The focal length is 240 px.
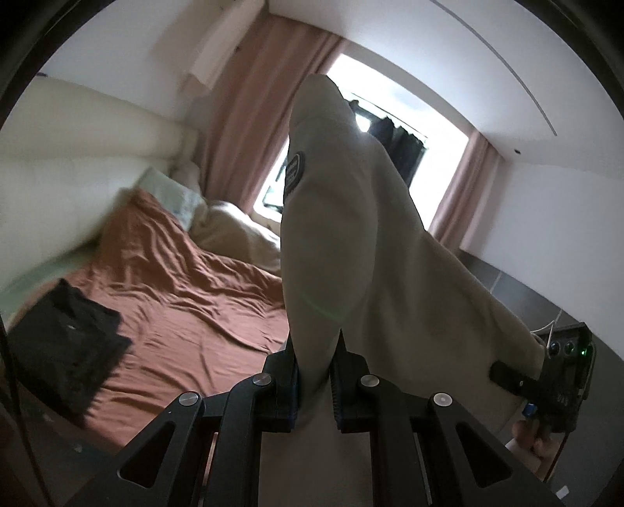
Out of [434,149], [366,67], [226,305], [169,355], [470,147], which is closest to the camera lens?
[169,355]

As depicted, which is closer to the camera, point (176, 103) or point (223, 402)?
point (223, 402)

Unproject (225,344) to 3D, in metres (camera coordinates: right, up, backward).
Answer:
(-0.283, -0.242, -0.706)

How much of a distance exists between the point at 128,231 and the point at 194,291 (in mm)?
390

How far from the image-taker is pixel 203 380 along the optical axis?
20.66 inches

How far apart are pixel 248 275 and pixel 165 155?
939 millimetres

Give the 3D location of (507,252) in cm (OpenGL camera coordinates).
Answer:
(174.7, 14.7, -161.7)

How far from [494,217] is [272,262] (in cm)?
216.4

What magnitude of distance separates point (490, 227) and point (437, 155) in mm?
1009

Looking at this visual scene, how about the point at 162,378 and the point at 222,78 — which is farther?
the point at 222,78

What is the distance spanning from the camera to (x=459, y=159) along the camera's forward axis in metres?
1.905

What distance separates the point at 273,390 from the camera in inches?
2.95

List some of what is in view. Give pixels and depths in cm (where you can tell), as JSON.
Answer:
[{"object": "folded black garment", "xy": [62, 343]}, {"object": "rumpled brown sheet", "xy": [187, 308], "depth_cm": 76.8}, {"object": "large beige garment", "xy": [350, 242], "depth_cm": 9.5}]

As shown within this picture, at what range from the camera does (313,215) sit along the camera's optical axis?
0.308ft

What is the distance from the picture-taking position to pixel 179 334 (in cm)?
63.4

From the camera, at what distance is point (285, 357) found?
9.4 centimetres

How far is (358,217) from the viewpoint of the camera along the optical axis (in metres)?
0.097

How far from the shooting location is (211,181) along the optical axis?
4.962 feet
